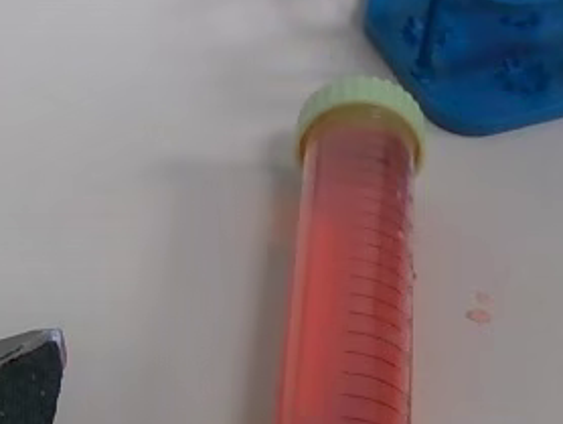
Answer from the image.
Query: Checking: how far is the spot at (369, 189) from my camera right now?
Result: 0.206 m
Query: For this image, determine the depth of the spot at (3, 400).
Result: 0.081 m
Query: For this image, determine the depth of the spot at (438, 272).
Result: 0.210 m
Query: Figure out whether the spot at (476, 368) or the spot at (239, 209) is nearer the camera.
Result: the spot at (476, 368)
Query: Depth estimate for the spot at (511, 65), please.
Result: 0.268 m
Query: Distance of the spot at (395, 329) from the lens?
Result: 0.178 m
